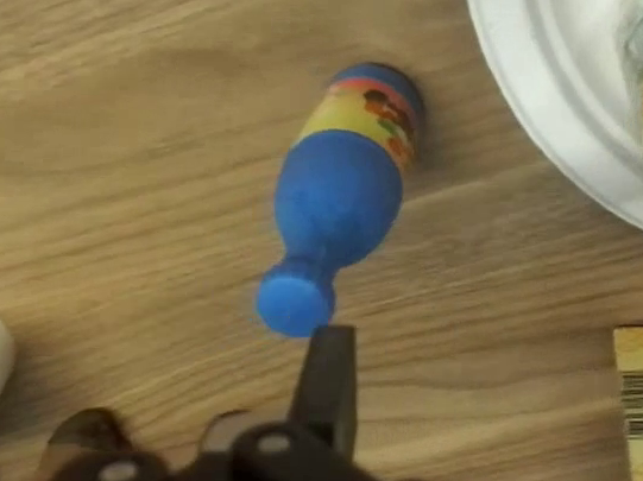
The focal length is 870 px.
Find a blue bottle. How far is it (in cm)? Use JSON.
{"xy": [352, 153], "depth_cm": 22.1}
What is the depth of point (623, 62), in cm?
23.6
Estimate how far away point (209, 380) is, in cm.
35.2
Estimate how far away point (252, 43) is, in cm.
27.3
